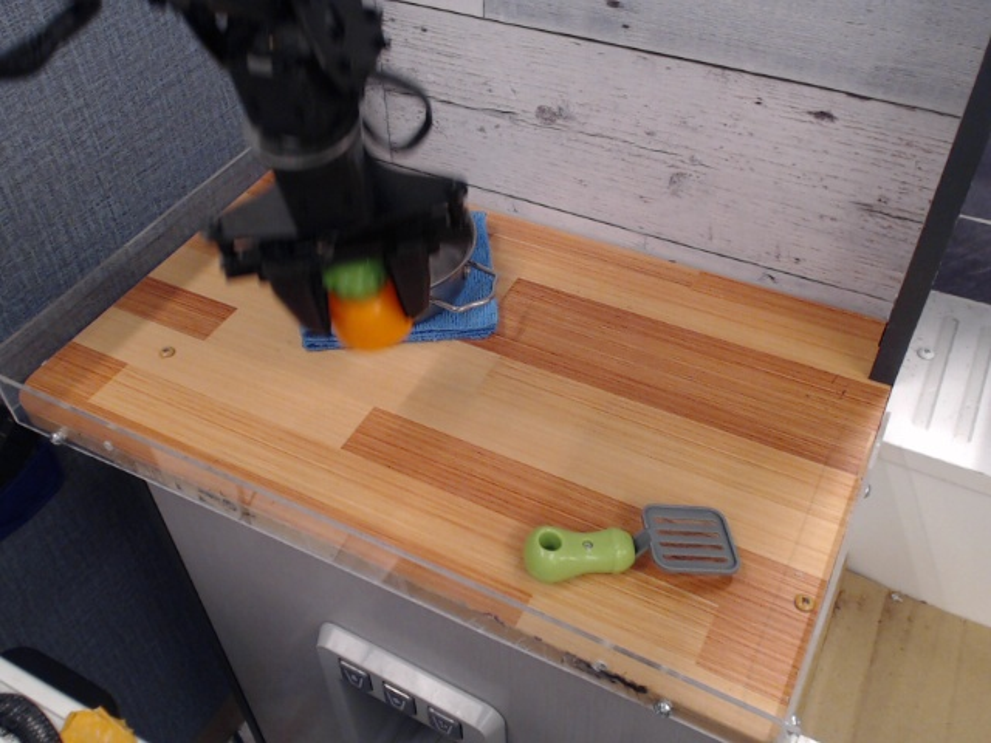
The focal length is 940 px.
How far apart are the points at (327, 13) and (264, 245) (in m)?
0.115
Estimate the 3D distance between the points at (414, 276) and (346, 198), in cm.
5.0
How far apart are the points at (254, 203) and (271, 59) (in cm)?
8.6
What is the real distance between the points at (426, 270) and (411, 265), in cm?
0.8
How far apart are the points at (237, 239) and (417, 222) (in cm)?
6.9
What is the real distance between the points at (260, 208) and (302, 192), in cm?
3.6
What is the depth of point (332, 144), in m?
0.317
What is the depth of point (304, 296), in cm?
38.2
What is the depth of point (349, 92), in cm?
30.3
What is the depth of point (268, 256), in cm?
37.1
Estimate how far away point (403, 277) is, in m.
0.381
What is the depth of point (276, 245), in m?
0.369
